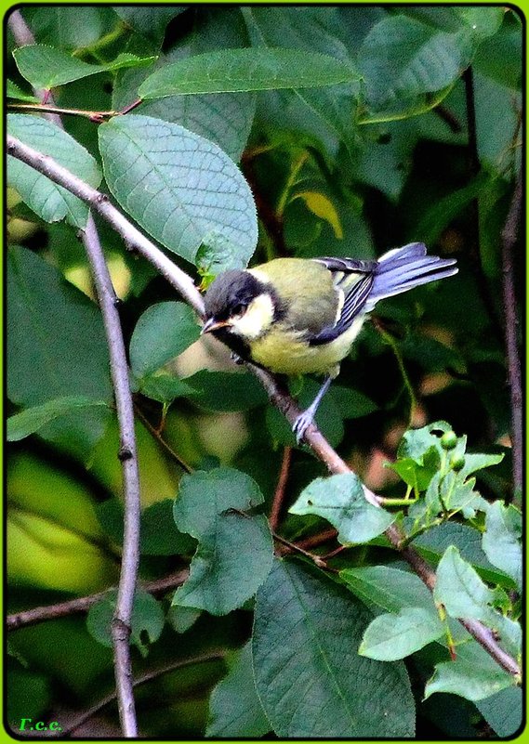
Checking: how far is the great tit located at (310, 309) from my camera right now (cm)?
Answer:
68.0 centimetres
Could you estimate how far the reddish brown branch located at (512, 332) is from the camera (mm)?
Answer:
636 millimetres
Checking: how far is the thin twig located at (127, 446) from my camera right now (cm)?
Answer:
51.5 centimetres
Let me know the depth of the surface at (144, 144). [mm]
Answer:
533 millimetres
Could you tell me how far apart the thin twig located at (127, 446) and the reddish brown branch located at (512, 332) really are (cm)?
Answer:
21.4 centimetres
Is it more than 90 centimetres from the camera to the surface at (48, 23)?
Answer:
no
